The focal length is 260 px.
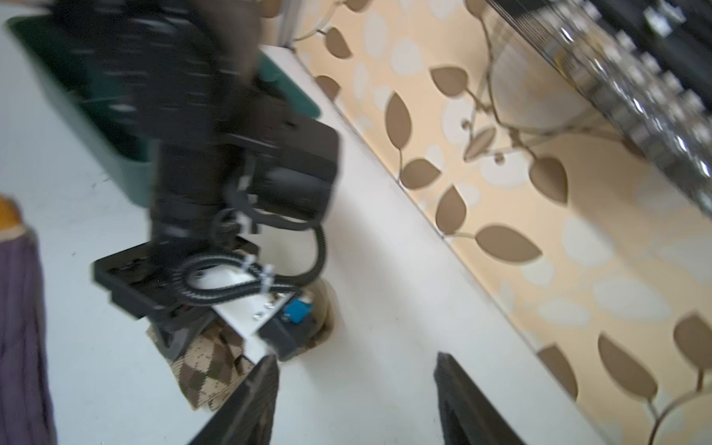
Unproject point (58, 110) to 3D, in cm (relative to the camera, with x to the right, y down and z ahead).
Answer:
(-36.6, -12.8, 32.2)

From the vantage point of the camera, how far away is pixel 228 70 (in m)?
0.124

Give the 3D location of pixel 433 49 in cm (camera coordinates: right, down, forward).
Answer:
(14.8, -31.0, 50.3)

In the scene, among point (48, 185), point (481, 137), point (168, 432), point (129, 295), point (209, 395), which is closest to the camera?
point (129, 295)

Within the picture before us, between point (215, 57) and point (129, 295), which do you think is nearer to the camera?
point (215, 57)

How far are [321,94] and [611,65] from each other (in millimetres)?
567

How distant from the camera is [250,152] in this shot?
0.529 ft

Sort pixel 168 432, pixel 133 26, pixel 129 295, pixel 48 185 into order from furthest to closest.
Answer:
pixel 48 185 → pixel 168 432 → pixel 129 295 → pixel 133 26

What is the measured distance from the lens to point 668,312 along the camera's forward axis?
393 mm

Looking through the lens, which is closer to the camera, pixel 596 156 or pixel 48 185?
pixel 48 185

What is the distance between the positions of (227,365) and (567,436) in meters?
0.535

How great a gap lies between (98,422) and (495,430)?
30.4 centimetres

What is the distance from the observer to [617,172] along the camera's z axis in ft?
1.271

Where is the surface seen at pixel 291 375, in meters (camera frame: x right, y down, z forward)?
(-0.071, 0.160, 0.296)

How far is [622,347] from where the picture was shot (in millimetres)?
438

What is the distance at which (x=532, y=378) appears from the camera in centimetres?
46.7

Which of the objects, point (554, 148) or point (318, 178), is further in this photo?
point (554, 148)

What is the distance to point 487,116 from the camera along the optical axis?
1.562 feet

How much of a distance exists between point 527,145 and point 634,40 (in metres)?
0.218

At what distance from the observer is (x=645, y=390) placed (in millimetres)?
434

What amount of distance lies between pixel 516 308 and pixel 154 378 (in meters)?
0.582

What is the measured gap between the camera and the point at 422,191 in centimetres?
59.8

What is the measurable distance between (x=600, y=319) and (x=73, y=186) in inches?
30.27
